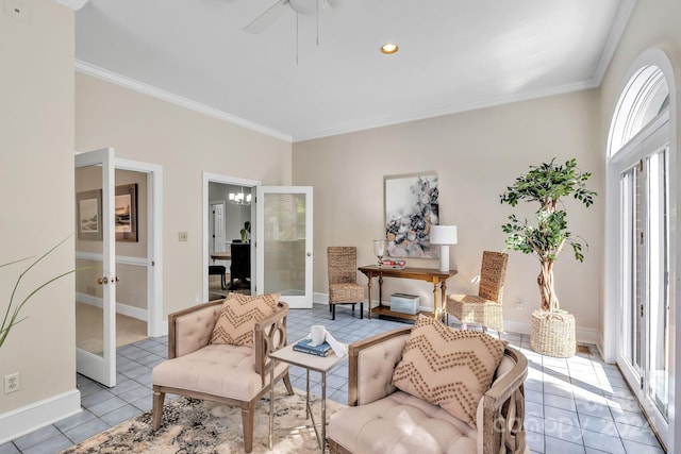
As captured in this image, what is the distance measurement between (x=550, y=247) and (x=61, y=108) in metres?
4.19

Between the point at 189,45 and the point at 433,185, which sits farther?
the point at 433,185

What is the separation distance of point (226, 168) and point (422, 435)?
14.1 feet

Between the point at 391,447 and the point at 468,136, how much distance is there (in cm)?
399

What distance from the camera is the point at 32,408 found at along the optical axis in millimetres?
2219

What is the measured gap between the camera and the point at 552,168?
3936mm

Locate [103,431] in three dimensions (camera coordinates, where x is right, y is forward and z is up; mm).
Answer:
(-1500, 2189, -1295)

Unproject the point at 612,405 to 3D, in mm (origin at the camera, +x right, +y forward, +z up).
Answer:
(1966, 2498, -1293)

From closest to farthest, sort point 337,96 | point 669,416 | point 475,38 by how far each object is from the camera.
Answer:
point 669,416 → point 475,38 → point 337,96

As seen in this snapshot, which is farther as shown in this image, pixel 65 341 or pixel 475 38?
pixel 475 38

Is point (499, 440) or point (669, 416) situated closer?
point (499, 440)

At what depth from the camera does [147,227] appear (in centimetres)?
431

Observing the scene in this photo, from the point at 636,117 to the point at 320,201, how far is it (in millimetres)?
4057

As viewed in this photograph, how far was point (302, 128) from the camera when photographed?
5539mm

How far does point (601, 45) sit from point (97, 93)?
4752mm

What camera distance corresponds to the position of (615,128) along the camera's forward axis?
308 centimetres

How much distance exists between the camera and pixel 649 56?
1.98 metres

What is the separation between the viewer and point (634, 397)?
102 inches

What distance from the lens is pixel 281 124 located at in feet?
17.5

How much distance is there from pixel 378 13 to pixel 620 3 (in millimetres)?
1699

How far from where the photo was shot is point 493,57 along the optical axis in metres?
3.23

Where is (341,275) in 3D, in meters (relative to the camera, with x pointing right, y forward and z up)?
(0.01, 5.23, -0.74)

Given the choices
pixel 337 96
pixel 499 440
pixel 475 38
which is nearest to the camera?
pixel 499 440
